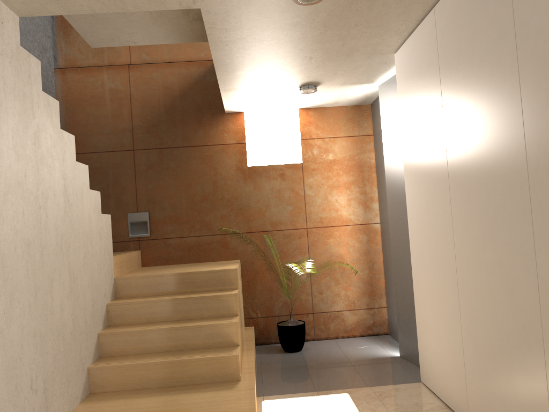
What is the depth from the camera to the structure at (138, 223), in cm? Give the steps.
Edge pixels: (138, 212), (138, 237)
True span across the view ≈ 26.6 cm
Span in the image = 237 - 212 = 25 px
Focal length ≈ 480 px
Depth = focal length * true span / span in the image = 480 * 26.6 / 25 = 510.7 cm
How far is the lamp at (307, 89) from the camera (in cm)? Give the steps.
Edge pixels: (299, 89), (317, 88)
True span across the view ≈ 16.5 cm
Span in the image = sqrt((317 - 299)^2 + (89 - 88)^2) = 18 px
Depth = focal length * true span / span in the image = 480 * 16.5 / 18 = 440.0 cm
